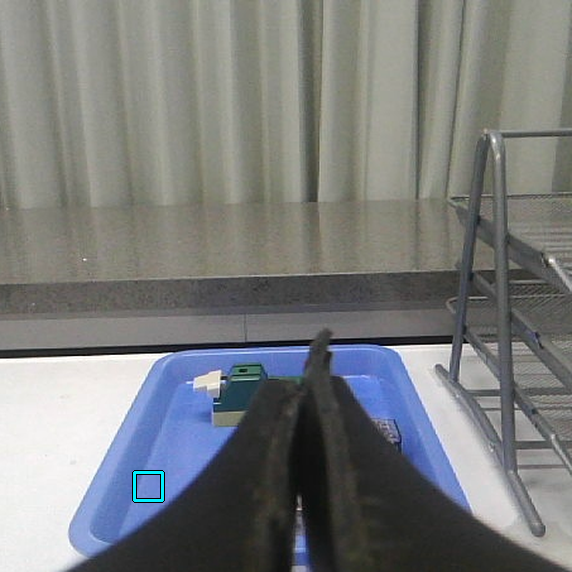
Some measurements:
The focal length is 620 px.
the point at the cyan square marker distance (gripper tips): 0.402 m.
